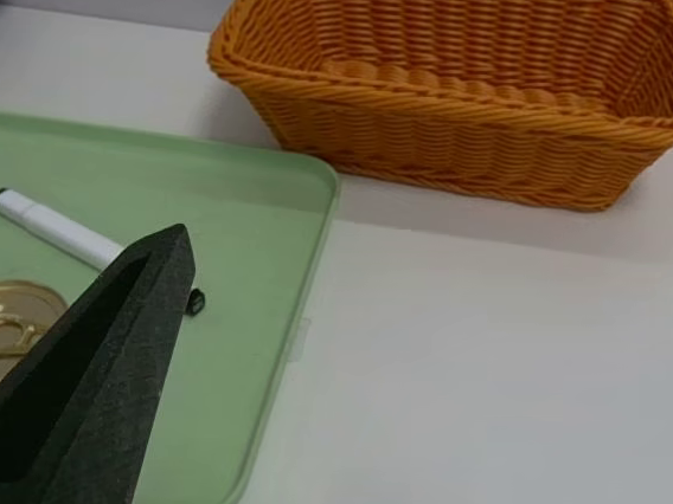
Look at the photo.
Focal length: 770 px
The spot at pixel [168, 412] or the spot at pixel [412, 201], which one's closer? Format: JSON
Answer: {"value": "spot at pixel [168, 412]"}
Compute the depth of the spot at pixel [447, 382] in camera coordinates. [centimeters] Format: JSON
Answer: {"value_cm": 39.1}
Which is at a greater distance from the camera, the spot at pixel [47, 83] or the spot at pixel [190, 172]? Format: JSON
Answer: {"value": "spot at pixel [47, 83]"}
Checking: how far is the spot at pixel [417, 464] from my camera right now? [centimeters] Format: JSON
Answer: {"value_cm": 35.6}
Distance of the spot at pixel [392, 19] from the lens? [centimeters] Format: JSON
Answer: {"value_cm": 57.9}
